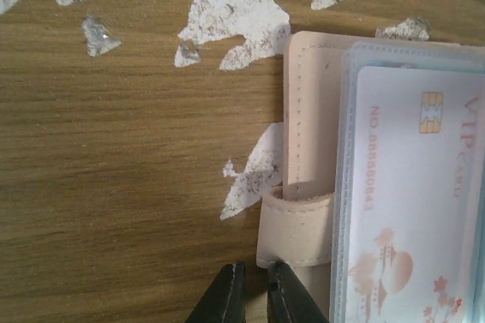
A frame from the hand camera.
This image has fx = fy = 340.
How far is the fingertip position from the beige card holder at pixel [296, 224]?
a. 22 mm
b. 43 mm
a. 22 mm
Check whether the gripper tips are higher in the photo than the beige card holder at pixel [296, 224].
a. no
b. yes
a. no
